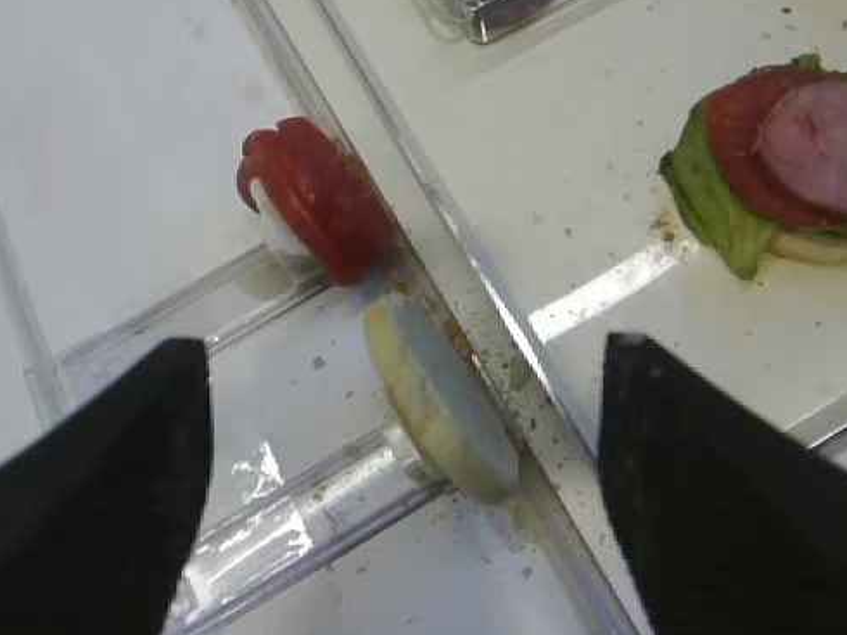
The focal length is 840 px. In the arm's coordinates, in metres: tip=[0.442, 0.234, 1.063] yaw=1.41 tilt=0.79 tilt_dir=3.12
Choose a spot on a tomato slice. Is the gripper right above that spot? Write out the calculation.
Tomato slice: pixel (737, 109)
Spot straight below the gripper: (472, 489)
Gap right in the picture ≈ 0.118 m
Gap up in the picture ≈ 0.155 m
Picture right, in the arm's axes = (cos(yaw), sin(yaw)) = (cos(1.41), sin(1.41)) = (0.160, 0.987)
Picture up, in the arm's axes = (-sin(yaw), cos(yaw)) = (-0.987, 0.160)
Move = gap right × picture right + gap up × picture up = 0.118 × (0.160, 0.987) + 0.155 × (-0.987, 0.160) = (-0.134, 0.141) m
Goal = tip + move = (0.442, 0.234) + (-0.134, 0.141) = (0.308, 0.375) m
Length of the move = √((-0.134)² + 0.141²) = 0.195 m
Lined up (within 0.02 m)? 0.195 ≥ 0.02, so no
